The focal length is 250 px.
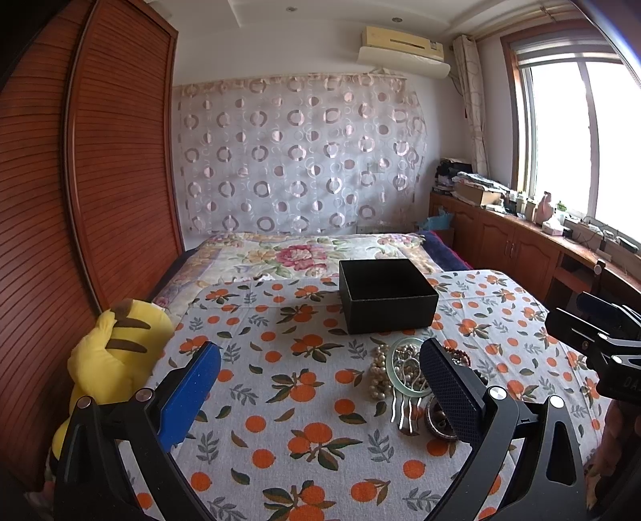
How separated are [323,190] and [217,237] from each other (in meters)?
1.090

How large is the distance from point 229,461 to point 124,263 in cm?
91.7

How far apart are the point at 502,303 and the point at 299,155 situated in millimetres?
1988

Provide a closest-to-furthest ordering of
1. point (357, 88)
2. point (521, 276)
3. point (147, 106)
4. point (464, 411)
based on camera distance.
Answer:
1. point (464, 411)
2. point (147, 106)
3. point (521, 276)
4. point (357, 88)

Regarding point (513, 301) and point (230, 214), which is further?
point (230, 214)

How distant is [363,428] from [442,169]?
2.414 m

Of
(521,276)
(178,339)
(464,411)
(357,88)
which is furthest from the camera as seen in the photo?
(357,88)

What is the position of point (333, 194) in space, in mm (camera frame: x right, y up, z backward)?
(123, 706, -2143)

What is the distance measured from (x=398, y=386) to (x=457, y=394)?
0.176 metres

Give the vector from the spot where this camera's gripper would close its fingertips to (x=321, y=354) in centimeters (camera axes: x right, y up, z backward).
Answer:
(0.2, -6.9, -17.2)

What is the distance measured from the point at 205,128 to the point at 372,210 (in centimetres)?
173.0

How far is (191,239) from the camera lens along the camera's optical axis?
84.99 inches

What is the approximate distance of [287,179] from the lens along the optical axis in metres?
2.041

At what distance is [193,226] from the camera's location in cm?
211.0

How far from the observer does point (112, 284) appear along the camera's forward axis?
0.656 m

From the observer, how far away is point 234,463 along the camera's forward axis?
0.541 ft

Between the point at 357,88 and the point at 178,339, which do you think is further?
the point at 357,88

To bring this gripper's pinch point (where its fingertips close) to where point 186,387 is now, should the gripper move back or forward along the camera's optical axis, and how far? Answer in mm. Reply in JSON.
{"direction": "back", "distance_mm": 57}

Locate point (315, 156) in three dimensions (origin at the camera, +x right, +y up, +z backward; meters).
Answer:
(-0.038, 1.013, -1.977)

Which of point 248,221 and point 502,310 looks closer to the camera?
point 502,310

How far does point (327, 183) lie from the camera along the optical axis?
2.097 m

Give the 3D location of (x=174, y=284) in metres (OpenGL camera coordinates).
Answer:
(-0.575, -0.048, -0.857)

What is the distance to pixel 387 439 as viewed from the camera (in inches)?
7.49

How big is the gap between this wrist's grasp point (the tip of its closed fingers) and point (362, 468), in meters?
0.147

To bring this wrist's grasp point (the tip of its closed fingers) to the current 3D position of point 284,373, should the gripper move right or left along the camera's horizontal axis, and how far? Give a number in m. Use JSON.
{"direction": "left", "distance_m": 0.042}

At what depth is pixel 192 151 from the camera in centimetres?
181.6

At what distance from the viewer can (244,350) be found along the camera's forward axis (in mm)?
306
